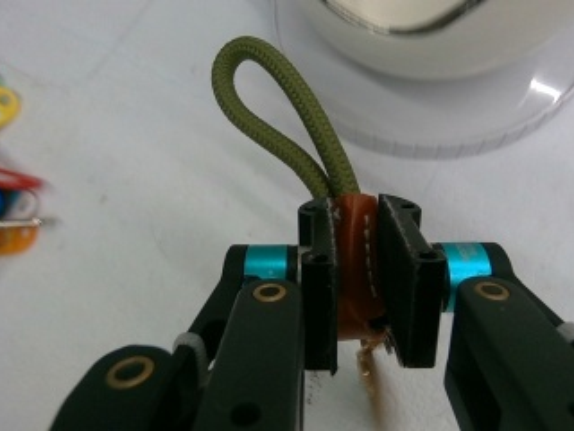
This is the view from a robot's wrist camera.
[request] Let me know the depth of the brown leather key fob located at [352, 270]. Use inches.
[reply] 4.2 inches
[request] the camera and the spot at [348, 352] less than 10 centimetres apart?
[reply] no
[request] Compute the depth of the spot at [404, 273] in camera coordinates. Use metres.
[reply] 0.082 metres
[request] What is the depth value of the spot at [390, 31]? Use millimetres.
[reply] 131 millimetres
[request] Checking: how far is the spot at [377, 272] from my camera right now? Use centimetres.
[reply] 10.7 centimetres
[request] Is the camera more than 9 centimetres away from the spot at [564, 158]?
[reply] yes
